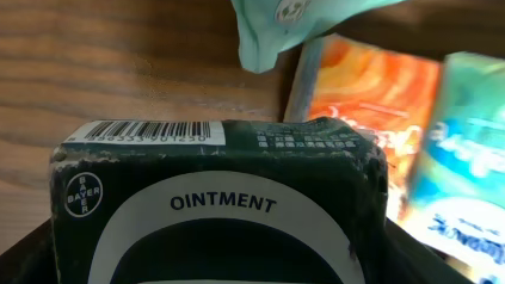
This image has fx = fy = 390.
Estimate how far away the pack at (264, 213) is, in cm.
6.6
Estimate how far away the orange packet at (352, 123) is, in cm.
14.6
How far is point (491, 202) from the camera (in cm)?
13.1
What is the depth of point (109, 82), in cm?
17.2
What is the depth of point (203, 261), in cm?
6.5
